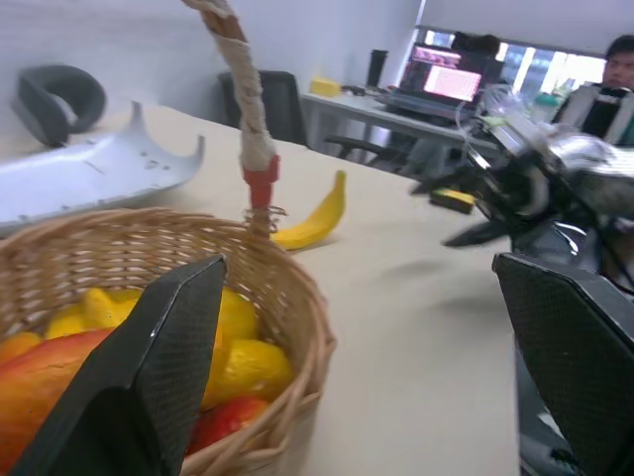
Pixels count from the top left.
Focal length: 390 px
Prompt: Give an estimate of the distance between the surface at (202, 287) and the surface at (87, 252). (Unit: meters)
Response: 0.217 meters

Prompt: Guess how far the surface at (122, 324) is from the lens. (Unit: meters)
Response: 0.067 meters

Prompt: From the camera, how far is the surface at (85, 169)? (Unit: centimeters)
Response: 50.0 centimeters

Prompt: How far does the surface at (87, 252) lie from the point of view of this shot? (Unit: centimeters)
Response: 26.0 centimeters

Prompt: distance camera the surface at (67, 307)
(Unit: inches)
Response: 10.0 inches

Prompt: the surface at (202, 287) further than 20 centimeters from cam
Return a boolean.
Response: false

